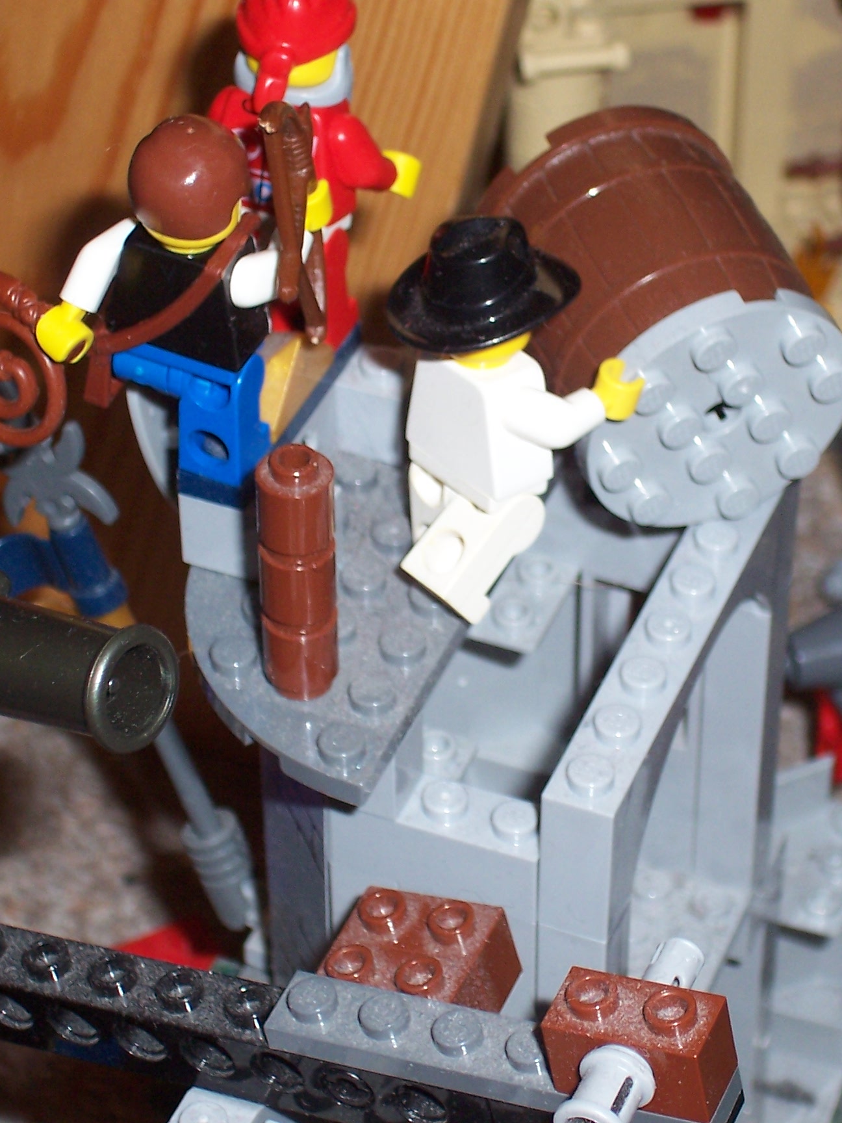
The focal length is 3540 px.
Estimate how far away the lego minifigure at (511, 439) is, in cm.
37.3
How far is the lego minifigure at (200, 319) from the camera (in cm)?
36.9
